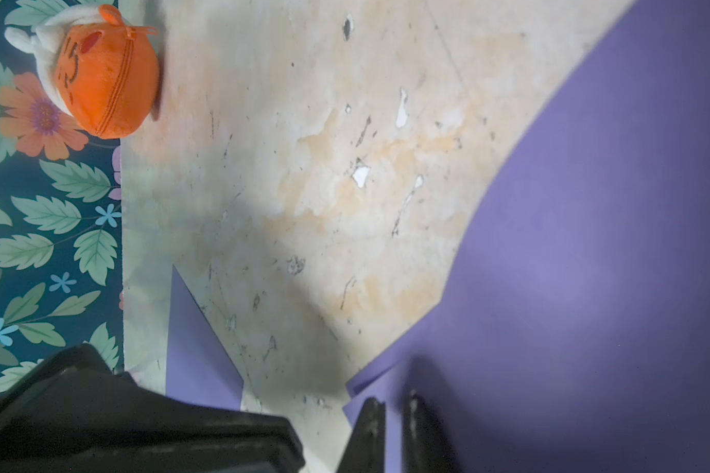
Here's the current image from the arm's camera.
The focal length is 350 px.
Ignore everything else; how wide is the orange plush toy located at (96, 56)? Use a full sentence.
The orange plush toy located at (96, 56) is roughly 8.3 centimeters across.
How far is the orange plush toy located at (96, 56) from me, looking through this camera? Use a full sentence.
The orange plush toy located at (96, 56) appears at a camera distance of 23.3 centimeters.
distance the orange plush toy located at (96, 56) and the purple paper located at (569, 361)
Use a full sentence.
The vector from the orange plush toy located at (96, 56) to the purple paper located at (569, 361) has a length of 31.2 centimeters.
